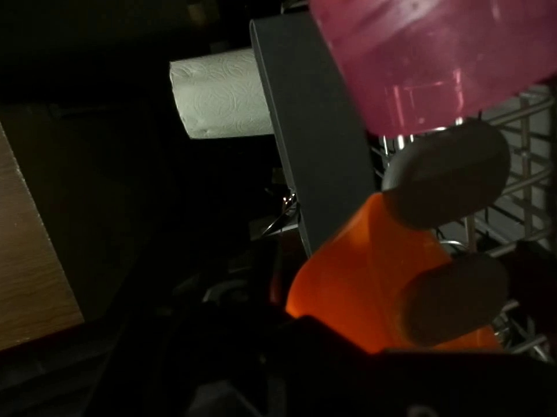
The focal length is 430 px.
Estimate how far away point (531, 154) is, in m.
0.249
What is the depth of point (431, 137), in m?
0.166
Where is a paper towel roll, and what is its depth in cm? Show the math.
Position in the image: (216, 83)
Edge pixels: (213, 55), (227, 137)
Size in pixels = sqrt((227 - 213)**2 + (137 - 55)**2) = 83 px
True size ~ 12.9 cm
Depth = focal length * true size / size in pixels = 430 * 12.9 / 83 = 66.8 cm
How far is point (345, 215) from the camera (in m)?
0.549
